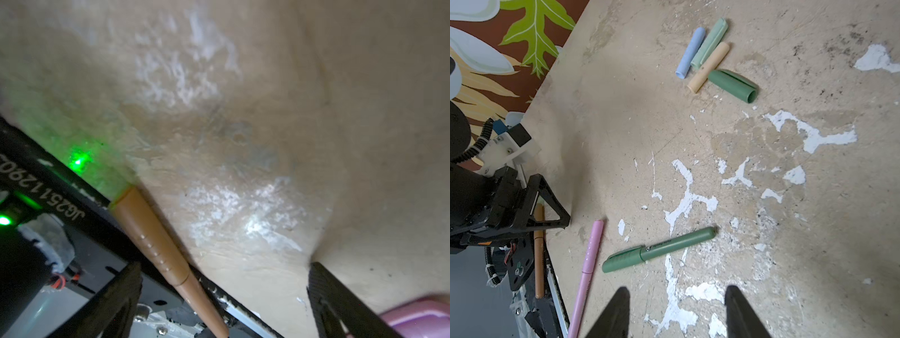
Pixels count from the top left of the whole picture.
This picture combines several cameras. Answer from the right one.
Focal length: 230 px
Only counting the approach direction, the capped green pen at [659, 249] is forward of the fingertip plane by 0.101 metres.
